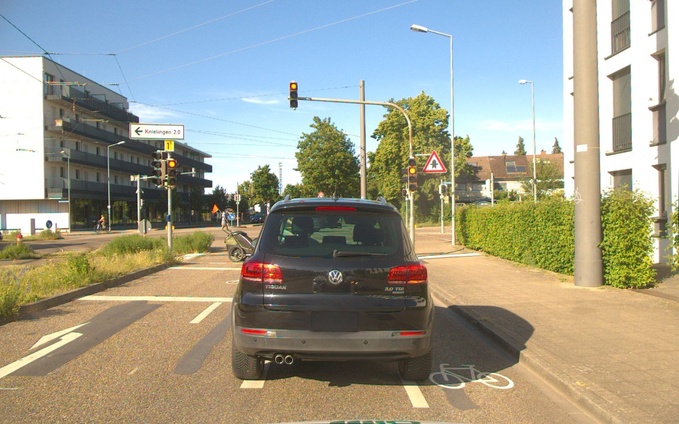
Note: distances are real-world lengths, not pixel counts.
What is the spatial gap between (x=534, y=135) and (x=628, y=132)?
14.9m

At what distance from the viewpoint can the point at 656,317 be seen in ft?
24.5

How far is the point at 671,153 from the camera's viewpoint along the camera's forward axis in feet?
47.9

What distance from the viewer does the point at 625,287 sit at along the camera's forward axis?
405 inches

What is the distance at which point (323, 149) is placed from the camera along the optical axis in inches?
2655

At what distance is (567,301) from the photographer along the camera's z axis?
29.9ft

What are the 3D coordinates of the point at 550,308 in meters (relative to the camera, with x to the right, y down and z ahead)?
(3.06, 1.42, 8.52)

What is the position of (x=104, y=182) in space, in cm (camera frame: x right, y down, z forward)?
(-2890, -294, 6857)

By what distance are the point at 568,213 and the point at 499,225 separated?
5.07m

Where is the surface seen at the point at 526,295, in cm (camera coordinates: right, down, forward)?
(311, 142, 980)

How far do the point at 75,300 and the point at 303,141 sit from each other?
58920 millimetres

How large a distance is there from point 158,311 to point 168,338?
1959 mm

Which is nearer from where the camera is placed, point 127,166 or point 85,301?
point 85,301

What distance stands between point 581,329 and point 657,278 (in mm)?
5063

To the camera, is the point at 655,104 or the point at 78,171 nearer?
the point at 655,104

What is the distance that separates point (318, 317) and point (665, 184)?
541 inches

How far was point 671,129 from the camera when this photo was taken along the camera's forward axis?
14.5m

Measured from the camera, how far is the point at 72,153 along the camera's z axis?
60907 millimetres

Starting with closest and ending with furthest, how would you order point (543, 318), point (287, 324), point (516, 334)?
point (287, 324), point (516, 334), point (543, 318)

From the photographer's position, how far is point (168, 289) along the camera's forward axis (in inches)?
443

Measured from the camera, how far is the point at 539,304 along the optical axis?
8.96 metres

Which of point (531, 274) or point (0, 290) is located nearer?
point (0, 290)

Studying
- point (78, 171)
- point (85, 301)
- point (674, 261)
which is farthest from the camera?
point (78, 171)
